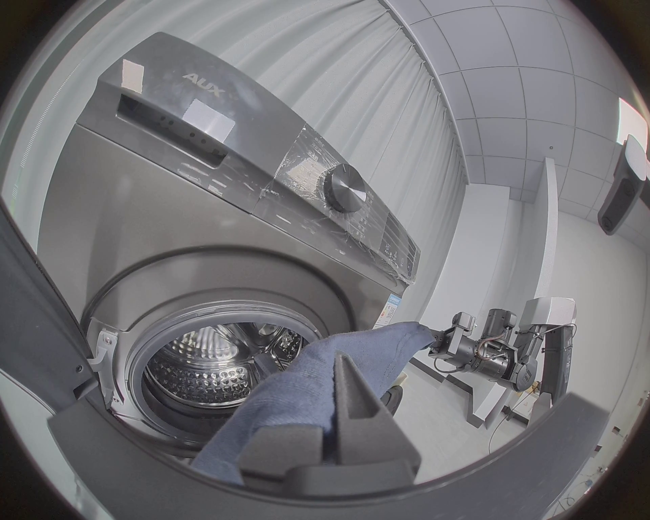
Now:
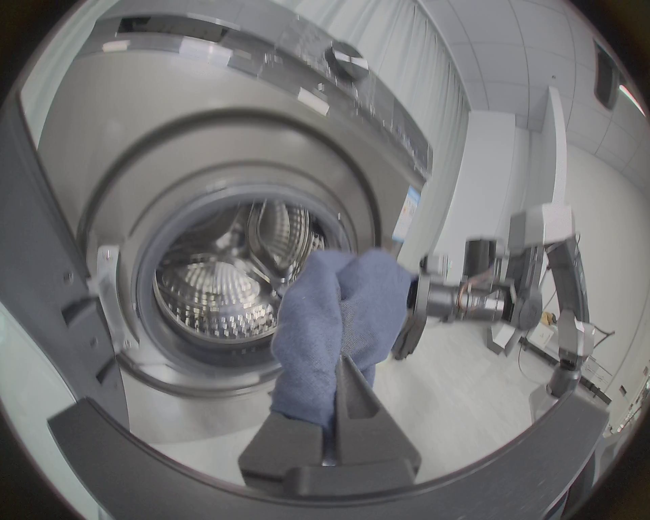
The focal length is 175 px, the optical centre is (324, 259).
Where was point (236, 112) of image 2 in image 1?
[231, 248]
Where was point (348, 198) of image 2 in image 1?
[327, 313]
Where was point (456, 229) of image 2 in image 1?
[444, 300]
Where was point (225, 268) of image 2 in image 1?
[208, 329]
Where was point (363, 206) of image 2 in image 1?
[340, 318]
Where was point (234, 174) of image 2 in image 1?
[225, 299]
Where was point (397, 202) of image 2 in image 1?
[376, 310]
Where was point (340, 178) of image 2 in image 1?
[322, 298]
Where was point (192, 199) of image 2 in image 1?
[187, 316]
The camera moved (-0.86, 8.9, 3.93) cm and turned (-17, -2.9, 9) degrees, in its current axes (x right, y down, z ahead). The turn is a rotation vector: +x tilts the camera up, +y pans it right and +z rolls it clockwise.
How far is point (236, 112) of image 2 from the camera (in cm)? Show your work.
Same point in image 1: (231, 248)
Lens distortion: too large to triangulate
Depth by eye ~ 11.9 cm
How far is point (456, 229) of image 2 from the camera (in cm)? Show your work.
Same point in image 1: (444, 300)
Lens distortion: too large to triangulate
Depth by eye ~ 200.7 cm
